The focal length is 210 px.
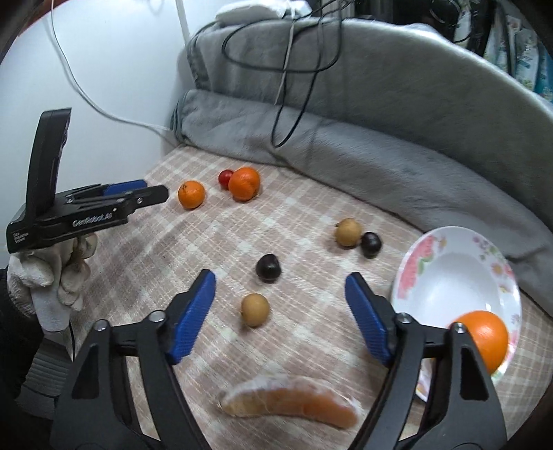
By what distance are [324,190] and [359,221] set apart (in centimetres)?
6.1

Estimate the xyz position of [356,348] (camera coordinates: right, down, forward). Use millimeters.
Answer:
(66, 110, 148)

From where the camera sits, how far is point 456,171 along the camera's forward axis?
0.546ft

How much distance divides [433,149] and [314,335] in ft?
0.772

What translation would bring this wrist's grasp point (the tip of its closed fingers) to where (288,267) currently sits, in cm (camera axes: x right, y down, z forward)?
(0.9, 1.1, 7.4)

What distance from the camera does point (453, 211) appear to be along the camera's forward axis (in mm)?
177

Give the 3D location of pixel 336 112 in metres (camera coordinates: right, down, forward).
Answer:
(0.074, -0.136, 0.241)

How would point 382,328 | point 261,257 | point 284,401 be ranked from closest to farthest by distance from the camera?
point 382,328, point 284,401, point 261,257

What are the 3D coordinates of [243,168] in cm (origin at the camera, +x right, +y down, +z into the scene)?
(-4.2, -6.0, 24.9)

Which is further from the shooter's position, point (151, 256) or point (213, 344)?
point (151, 256)

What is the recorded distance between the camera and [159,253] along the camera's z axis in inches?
8.82

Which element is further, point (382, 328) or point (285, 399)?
point (285, 399)

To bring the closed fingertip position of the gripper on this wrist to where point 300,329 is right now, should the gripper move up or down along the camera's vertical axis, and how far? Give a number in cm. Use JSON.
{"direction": "down", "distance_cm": 5.9}

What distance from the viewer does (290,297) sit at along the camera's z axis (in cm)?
18.4

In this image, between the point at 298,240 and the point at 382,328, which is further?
the point at 298,240

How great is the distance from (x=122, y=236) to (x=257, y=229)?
7.91 inches

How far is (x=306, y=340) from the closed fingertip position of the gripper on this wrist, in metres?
0.076

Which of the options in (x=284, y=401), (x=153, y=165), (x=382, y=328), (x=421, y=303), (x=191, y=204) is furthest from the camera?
(x=153, y=165)

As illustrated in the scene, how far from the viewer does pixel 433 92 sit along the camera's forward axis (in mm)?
144

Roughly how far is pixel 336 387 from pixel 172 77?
510mm

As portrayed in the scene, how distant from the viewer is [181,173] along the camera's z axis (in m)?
0.313

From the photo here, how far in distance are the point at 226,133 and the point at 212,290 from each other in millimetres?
272

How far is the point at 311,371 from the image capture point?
0.141m

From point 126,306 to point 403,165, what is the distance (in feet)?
1.125

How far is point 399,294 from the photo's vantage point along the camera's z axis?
0.142 meters

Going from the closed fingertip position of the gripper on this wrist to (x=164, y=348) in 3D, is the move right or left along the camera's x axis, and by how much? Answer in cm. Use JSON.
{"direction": "left", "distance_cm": 4.1}

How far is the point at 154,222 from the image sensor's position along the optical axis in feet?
0.835
